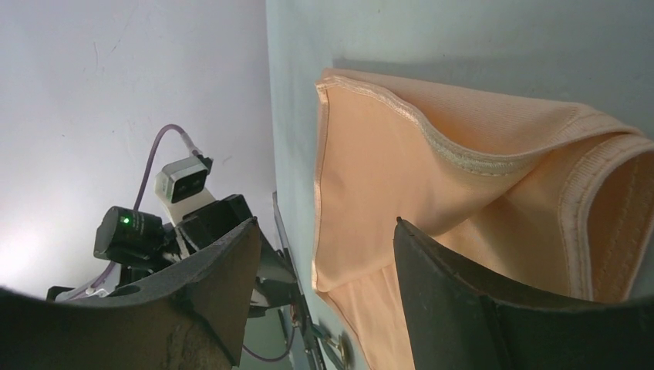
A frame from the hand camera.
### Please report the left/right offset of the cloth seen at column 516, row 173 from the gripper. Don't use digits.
Right by fifty-eight millimetres

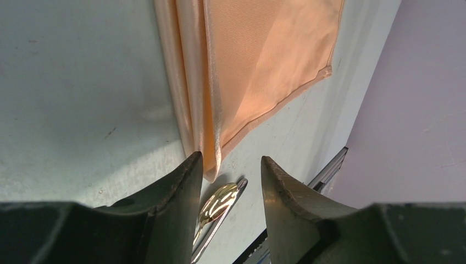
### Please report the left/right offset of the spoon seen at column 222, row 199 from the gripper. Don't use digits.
Left by nine millimetres

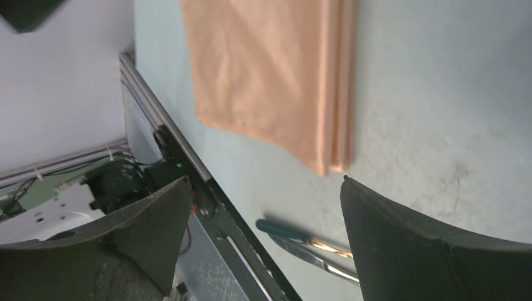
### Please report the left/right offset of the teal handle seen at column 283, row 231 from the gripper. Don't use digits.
Right by nineteen millimetres

